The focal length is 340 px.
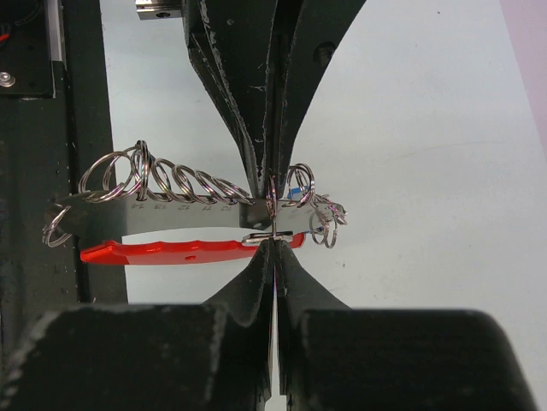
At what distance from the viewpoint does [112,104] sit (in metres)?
0.364

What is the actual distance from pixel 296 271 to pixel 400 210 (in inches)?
15.70

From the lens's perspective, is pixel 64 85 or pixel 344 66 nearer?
pixel 64 85

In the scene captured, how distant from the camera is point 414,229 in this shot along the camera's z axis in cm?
46.8

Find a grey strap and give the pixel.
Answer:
(172,211)

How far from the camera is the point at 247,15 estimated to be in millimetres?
97

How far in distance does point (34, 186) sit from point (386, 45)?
0.507 m

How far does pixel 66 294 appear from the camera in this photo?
12.29 inches

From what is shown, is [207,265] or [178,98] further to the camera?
[178,98]

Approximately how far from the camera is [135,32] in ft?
1.275

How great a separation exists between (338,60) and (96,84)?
32.0 centimetres

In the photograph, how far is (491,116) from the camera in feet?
1.866

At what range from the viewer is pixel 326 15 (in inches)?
4.08

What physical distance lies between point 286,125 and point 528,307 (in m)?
0.569

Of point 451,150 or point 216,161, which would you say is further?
point 451,150

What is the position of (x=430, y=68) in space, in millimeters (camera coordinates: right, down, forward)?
(250, -227, 541)

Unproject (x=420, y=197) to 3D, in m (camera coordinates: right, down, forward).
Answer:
(0.208, -0.015, 0.483)

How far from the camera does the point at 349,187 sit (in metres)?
0.445
